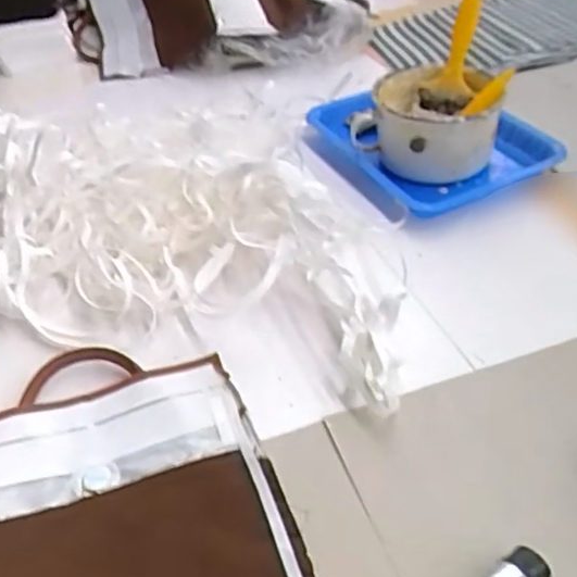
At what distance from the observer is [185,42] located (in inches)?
43.40

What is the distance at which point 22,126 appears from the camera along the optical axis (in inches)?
30.95

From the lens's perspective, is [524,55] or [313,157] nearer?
[313,157]

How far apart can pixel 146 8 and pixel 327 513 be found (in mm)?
984

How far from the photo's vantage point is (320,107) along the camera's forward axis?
848 mm

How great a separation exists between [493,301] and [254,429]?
28.4 centimetres

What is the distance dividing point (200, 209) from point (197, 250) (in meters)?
0.058

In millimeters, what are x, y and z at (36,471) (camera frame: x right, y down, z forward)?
(-191, 138, 481)

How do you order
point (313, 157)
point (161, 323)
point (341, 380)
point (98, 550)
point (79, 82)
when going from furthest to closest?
point (79, 82) > point (313, 157) > point (161, 323) > point (341, 380) > point (98, 550)

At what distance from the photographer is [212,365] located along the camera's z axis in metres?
0.545

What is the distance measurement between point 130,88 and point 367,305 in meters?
0.696

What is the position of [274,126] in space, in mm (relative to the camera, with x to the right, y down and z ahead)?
(-18, -211, 830)

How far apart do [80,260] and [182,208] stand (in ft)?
0.379

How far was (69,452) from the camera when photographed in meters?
0.492

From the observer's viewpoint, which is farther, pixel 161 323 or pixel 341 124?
pixel 341 124

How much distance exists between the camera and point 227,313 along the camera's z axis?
592 millimetres

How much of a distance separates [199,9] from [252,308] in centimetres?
63.4

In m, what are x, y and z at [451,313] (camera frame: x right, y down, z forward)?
(0.167, 0.026, 0.649)

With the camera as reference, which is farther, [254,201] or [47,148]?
[47,148]

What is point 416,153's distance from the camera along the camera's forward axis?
0.706 meters

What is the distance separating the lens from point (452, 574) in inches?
16.26

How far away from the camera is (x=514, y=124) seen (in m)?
0.746

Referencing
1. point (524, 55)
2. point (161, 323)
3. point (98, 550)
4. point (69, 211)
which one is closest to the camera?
point (98, 550)
